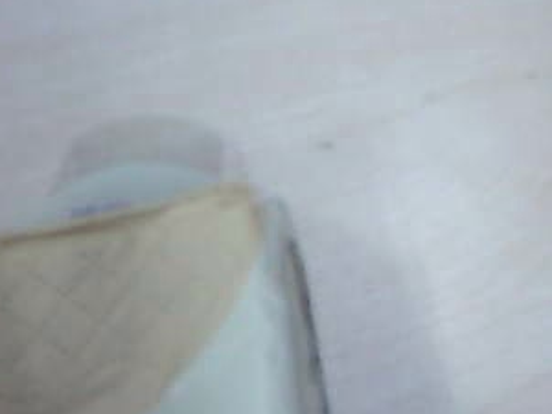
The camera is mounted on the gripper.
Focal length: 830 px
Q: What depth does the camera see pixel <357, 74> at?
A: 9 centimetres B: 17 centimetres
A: B
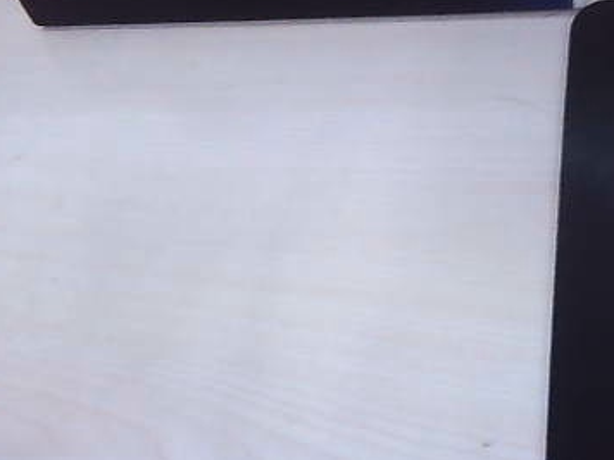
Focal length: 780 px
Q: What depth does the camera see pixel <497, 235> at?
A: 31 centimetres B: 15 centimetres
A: A
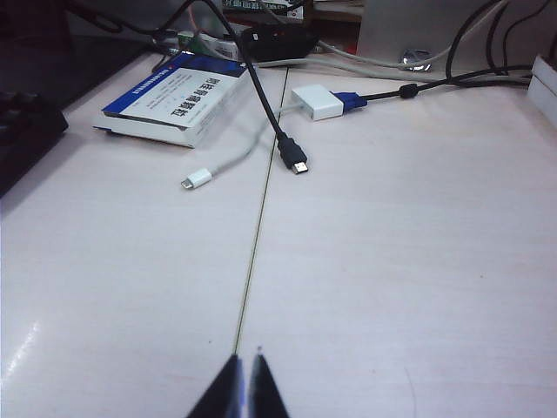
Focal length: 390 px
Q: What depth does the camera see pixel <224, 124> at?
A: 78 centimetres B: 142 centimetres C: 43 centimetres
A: C
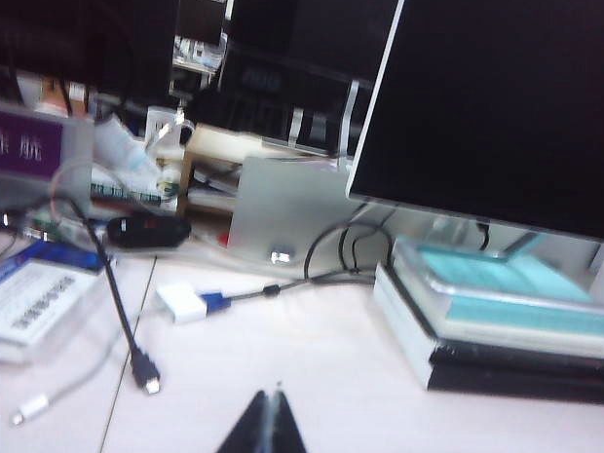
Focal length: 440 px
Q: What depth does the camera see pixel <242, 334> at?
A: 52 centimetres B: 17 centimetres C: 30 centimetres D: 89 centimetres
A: A
